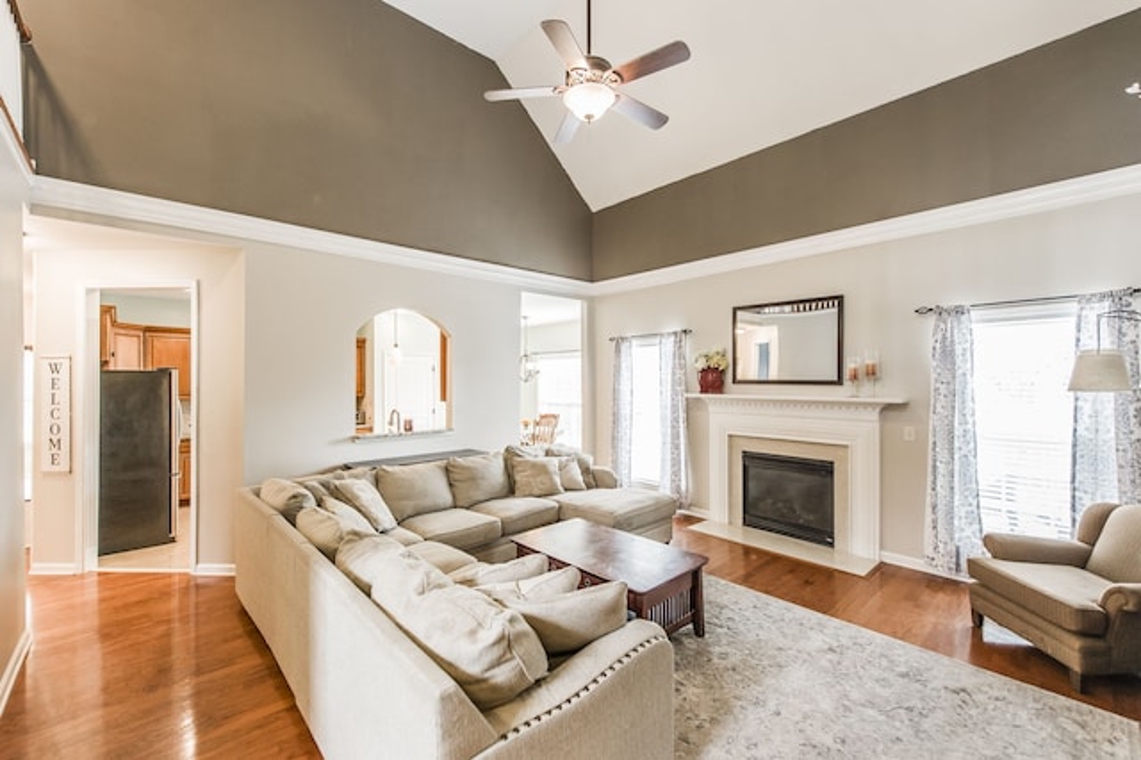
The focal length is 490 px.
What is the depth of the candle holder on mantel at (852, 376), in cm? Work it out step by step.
Edge pixels: (853, 360), (852, 397)
Real size ≈ 33.5 cm
Size in pixels = √((853 − 852)² + (397 − 360)²) = 37 px
Depth = focal length × real size / size in pixels = 490 × 33.5 / 37 = 443.6 cm
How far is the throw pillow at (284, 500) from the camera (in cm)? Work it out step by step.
Edge pixels: (259, 488), (316, 505)
Real size ≈ 36.6 cm
Size in pixels = √((316 − 259)² + (505 − 488)²) = 59 px
Depth = focal length × real size / size in pixels = 490 × 36.6 / 59 = 304.0 cm
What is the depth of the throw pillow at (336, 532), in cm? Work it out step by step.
Edge pixels: (295, 519), (368, 532)
Real size ≈ 37.5 cm
Size in pixels = √((368 − 295)² + (532 − 519)²) = 74 px
Depth = focal length × real size / size in pixels = 490 × 37.5 / 74 = 248.3 cm
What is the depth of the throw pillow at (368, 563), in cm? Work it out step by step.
Edge pixels: (392, 537), (352, 582)
Real size ≈ 25.4 cm
Size in pixels = √((392 − 352)² + (582 − 537)²) = 60 px
Depth = focal length × real size / size in pixels = 490 × 25.4 / 60 = 207.4 cm
